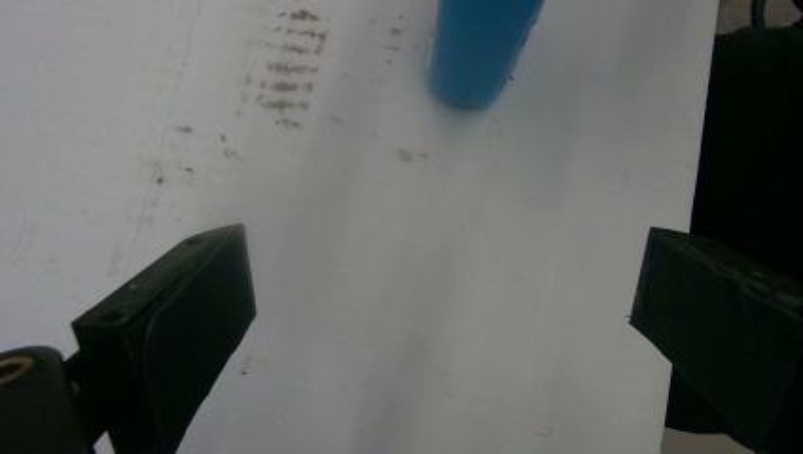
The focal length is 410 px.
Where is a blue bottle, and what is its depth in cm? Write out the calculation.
Location: (480, 52)
Opposite edges: (432, 44), (516, 56)
Size in pixels = √((516 - 432)² + (56 - 44)²) = 85 px
Physical size ≈ 4.0 cm
Depth = focal length × physical size / size in pixels = 410 × 4.0 / 85 = 19.3 cm
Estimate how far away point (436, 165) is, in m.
0.229
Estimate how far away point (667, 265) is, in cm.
8.2
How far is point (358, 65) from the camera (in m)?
0.236
